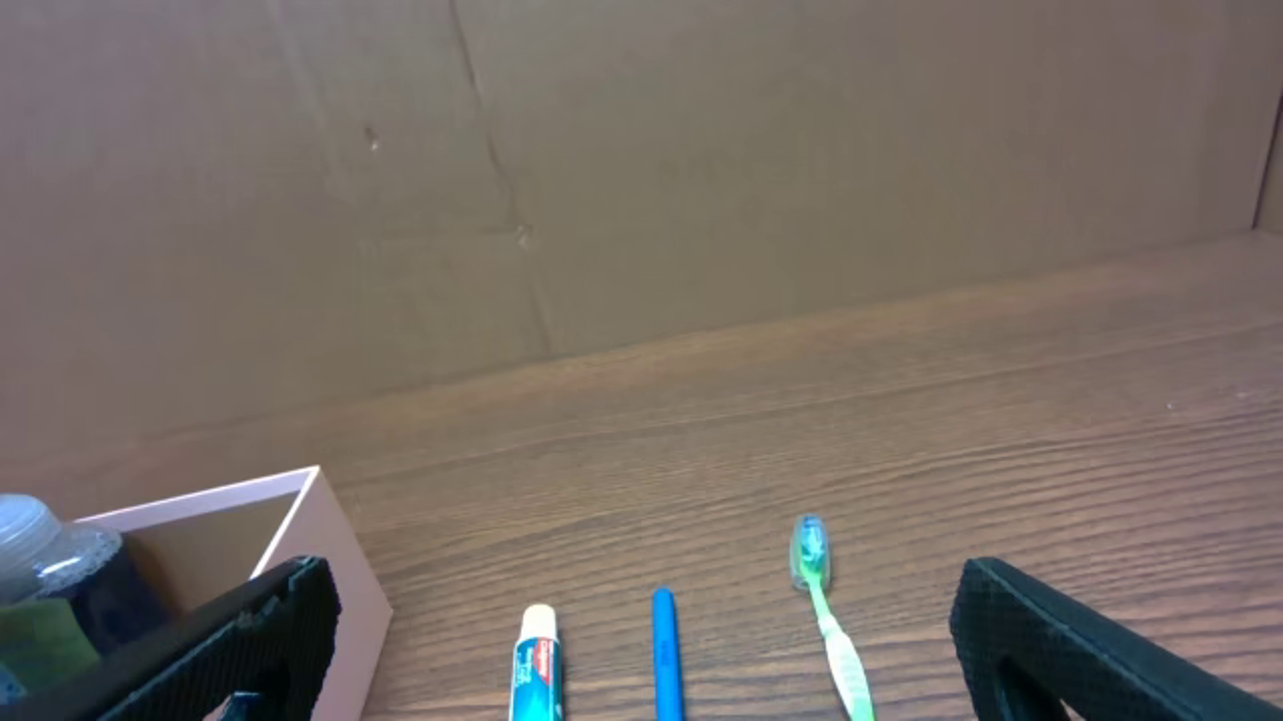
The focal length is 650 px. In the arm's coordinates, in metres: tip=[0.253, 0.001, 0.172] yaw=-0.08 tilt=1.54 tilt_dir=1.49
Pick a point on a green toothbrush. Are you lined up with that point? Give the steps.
Green toothbrush: pixel (808, 549)
Spot straight below the gripper: below the image
Offset right in the image ≈ 0.054 m
Offset up in the image ≈ 0.179 m
Image right, in the arm's axes = (cos(yaw), sin(yaw)) = (cos(-0.08), sin(-0.08)) = (0.997, -0.080)
Image up, in the arm's axes = (-sin(yaw), cos(yaw)) = (0.080, 0.997)
Move = offset right · image right + offset up · image up = 0.054 · (0.997, -0.080) + 0.179 · (0.080, 0.997) = (0.068, 0.174) m
Target = tip + move = (0.253, 0.001) + (0.068, 0.174) = (0.321, 0.175) m
Length of the move = √(0.068² + 0.174²) = 0.187 m
Lined up (within 0.02 m)? 0.187 ≥ 0.02, so no
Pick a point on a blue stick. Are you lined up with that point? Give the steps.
Blue stick: pixel (670, 657)
Spot straight below the gripper: below the image
Offset right in the image ≈ -0.019 m
Offset up in the image ≈ 0.130 m
Image right, in the arm's axes = (cos(yaw), sin(yaw)) = (cos(-0.08), sin(-0.08)) = (0.997, -0.080)
Image up, in the arm's axes = (-sin(yaw), cos(yaw)) = (0.080, 0.997)
Move = offset right · image right + offset up · image up = -0.019 · (0.997, -0.080) + 0.130 · (0.080, 0.997) = (-0.009, 0.131) m
Target = tip + move = (0.253, 0.001) + (-0.009, 0.131) = (0.244, 0.132) m
Length of the move = √((-0.009)² + 0.131²) = 0.131 m
Lined up (within 0.02 m)? 0.131 ≥ 0.02, so no
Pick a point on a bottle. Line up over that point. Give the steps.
Bottle: pixel (65, 561)
Spot straight below the gripper: below the image
Offset right in the image ≈ -0.284 m
Offset up in the image ≈ 0.152 m
Image right, in the arm's axes = (cos(yaw), sin(yaw)) = (cos(-0.08), sin(-0.08)) = (0.997, -0.080)
Image up, in the arm's axes = (-sin(yaw), cos(yaw)) = (0.080, 0.997)
Move = offset right · image right + offset up · image up = -0.284 · (0.997, -0.080) + 0.152 · (0.080, 0.997) = (-0.271, 0.174) m
Target = tip + move = (0.253, 0.001) + (-0.271, 0.174) = (-0.018, 0.175) m
Length of the move = √((-0.271)² + 0.174²) = 0.322 m
Lined up before the move (within 0.02 m)? 0.322 ≥ 0.02, so no
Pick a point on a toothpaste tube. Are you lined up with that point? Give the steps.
Toothpaste tube: pixel (536, 653)
Spot straight below the gripper: below the image
Offset right in the image ≈ -0.080 m
Offset up in the image ≈ 0.136 m
Image right, in the arm's axes = (cos(yaw), sin(yaw)) = (cos(-0.08), sin(-0.08)) = (0.997, -0.080)
Image up, in the arm's axes = (-sin(yaw), cos(yaw)) = (0.080, 0.997)
Move = offset right · image right + offset up · image up = -0.080 · (0.997, -0.080) + 0.136 · (0.080, 0.997) = (-0.069, 0.142) m
Target = tip + move = (0.253, 0.001) + (-0.069, 0.142) = (0.184, 0.143) m
Length of the move = √((-0.069)² + 0.142²) = 0.158 m
Lined up (within 0.02 m)? 0.158 ≥ 0.02, so no
